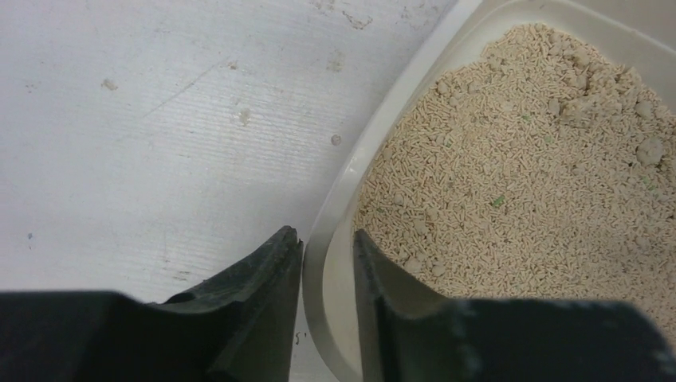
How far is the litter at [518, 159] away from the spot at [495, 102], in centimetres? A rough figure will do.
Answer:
Approximately 4 centimeters.
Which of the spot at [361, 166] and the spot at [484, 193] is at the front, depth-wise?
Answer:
the spot at [361, 166]
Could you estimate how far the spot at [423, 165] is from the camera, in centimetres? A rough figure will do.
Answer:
Roughly 22 centimeters.
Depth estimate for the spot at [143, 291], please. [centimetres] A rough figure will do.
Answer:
That's 21 centimeters.
